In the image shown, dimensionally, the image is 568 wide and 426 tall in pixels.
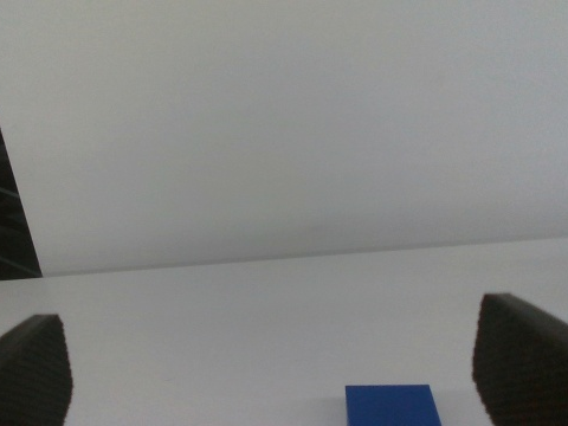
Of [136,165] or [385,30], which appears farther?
[136,165]

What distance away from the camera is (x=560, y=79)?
599mm

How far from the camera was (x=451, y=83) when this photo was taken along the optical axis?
59.3cm

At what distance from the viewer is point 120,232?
2.091ft

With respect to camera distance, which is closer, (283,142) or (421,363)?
(421,363)

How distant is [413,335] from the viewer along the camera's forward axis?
461mm

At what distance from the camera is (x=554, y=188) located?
25.50 inches

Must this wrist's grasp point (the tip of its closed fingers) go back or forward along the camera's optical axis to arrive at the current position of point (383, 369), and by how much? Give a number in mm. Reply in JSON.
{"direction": "forward", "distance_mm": 304}

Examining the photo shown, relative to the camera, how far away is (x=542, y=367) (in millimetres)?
96

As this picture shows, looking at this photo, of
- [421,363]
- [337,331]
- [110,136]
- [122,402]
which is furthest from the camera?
[110,136]

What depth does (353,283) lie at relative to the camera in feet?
1.798

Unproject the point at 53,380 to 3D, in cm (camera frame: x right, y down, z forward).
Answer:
(-4.7, 3.4, 10.8)

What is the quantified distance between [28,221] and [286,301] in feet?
1.088

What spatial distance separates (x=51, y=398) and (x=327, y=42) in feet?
1.700

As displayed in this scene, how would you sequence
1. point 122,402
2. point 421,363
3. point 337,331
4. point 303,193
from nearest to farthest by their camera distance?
point 122,402 → point 421,363 → point 337,331 → point 303,193

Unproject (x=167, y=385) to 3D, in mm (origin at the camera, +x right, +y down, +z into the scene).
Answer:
(-92, 136, 418)

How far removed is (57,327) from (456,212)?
0.598 metres

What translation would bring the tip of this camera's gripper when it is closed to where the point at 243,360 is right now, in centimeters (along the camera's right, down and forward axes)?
(-3.1, 9.3, 32.3)

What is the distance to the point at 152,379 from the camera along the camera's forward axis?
16.74 inches

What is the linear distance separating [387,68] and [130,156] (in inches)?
11.80

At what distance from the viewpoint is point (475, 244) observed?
0.666 metres

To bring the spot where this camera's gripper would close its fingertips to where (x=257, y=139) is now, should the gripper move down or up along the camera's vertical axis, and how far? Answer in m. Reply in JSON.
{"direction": "up", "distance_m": 0.113}

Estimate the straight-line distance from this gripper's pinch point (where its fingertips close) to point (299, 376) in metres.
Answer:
0.317

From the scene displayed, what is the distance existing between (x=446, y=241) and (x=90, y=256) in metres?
0.436

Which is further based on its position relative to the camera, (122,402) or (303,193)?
(303,193)

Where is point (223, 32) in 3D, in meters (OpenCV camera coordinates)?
(-0.064, -0.188, 0.557)

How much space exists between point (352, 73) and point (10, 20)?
1.181 feet
